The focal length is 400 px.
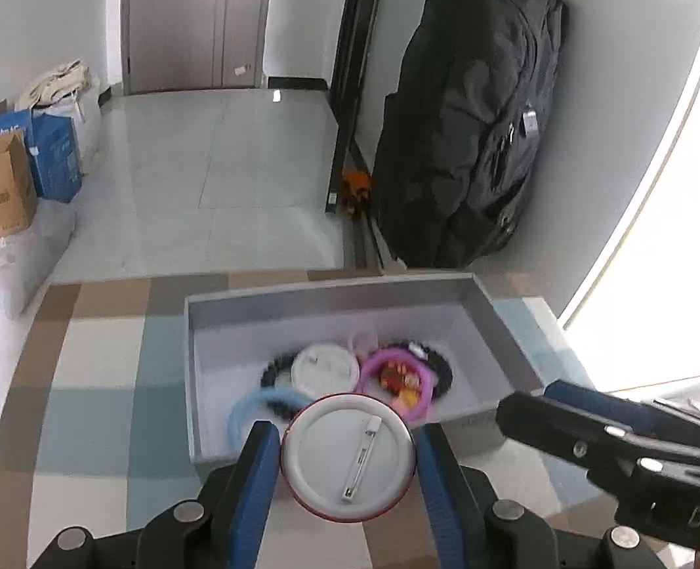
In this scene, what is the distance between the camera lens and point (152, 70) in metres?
1.943

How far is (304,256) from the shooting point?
40.07 inches

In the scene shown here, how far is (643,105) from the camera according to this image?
0.994 feet

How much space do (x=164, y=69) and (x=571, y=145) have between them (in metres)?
2.325

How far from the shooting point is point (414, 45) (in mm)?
501

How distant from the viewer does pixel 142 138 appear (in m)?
1.494

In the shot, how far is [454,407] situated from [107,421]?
8.61 inches

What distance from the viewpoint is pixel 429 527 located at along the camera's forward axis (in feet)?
0.612

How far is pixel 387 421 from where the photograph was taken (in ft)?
0.387

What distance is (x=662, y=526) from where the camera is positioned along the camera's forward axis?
0.066 metres

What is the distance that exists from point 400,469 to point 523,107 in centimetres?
43.0

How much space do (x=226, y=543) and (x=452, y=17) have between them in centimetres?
54.2

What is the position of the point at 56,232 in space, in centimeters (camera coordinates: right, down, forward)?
(-76.4, -16.3, 85.5)

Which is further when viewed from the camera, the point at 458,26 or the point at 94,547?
the point at 458,26

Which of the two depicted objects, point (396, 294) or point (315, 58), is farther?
point (315, 58)

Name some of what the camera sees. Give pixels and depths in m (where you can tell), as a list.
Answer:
- round pin badge (348, 458): 0.112 m
- checked tablecloth (98, 388): 0.216 m
- grey box (209, 361): 0.233 m
- black backpack (472, 125): 0.427 m
- light blue band (248, 407)
- pink ring (399, 381)

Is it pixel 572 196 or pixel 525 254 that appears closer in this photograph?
pixel 572 196

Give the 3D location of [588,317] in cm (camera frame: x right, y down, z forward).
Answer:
(30.8, 3.4, 45.7)
